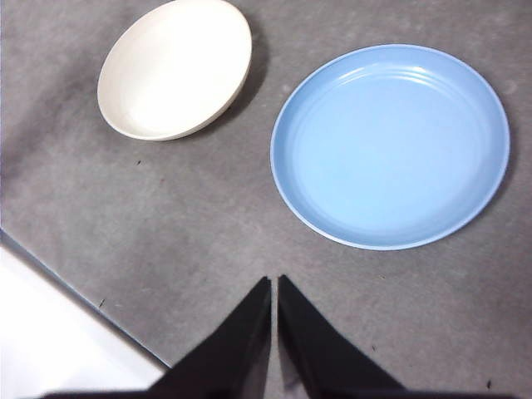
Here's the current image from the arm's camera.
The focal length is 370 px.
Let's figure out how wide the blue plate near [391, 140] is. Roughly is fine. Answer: 199 mm
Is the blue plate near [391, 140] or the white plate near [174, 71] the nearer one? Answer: the blue plate
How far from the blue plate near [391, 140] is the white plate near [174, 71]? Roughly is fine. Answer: 279 mm
